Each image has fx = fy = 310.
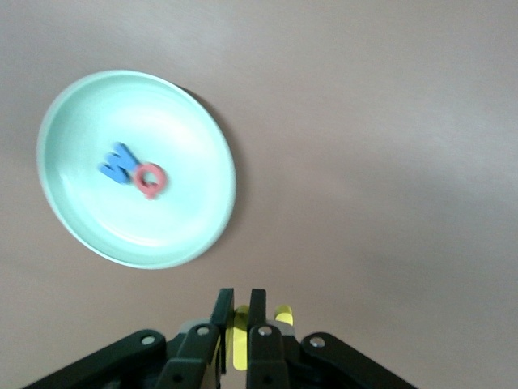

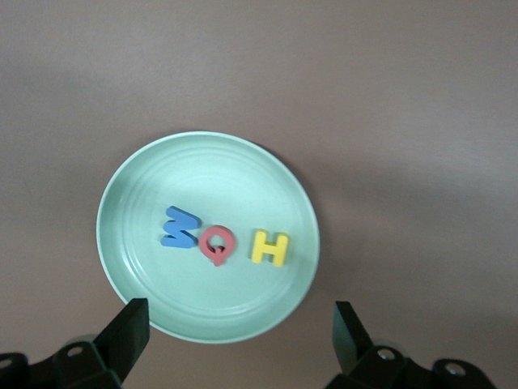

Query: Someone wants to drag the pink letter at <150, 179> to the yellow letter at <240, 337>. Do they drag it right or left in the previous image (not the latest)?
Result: right
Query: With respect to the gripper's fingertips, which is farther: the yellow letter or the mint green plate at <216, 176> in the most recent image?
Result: mint green plate
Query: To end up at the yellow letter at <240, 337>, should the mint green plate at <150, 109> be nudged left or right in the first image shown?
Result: right
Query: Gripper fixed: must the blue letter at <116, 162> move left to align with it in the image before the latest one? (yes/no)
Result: No
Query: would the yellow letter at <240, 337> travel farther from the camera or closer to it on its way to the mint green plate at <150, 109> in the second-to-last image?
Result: farther
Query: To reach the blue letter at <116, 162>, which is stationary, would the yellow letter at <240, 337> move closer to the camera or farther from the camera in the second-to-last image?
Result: farther
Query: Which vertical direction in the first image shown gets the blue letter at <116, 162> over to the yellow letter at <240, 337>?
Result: down
